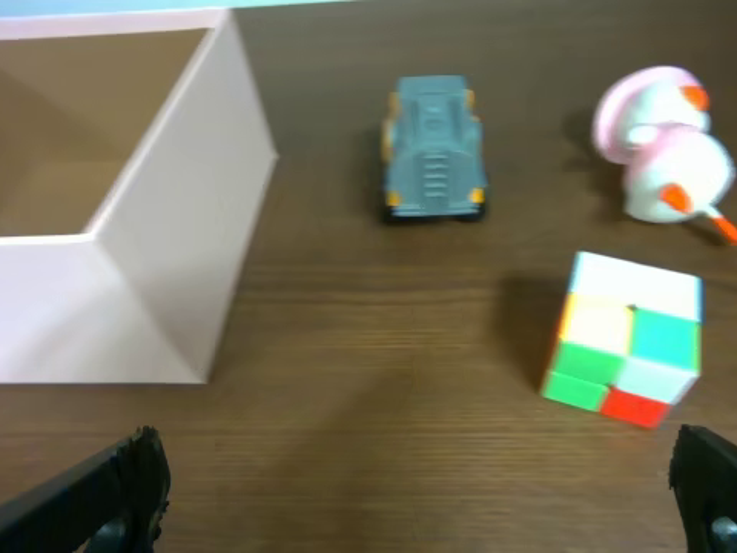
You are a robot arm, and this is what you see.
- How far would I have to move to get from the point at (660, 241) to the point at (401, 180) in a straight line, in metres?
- 0.157 m
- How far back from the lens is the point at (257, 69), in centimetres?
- 46.3 cm
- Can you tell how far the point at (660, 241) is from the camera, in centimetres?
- 27.8 cm
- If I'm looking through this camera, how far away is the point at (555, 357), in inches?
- 7.9 in
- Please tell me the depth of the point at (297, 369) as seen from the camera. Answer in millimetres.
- 251 mm
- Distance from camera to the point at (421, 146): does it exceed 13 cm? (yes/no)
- yes
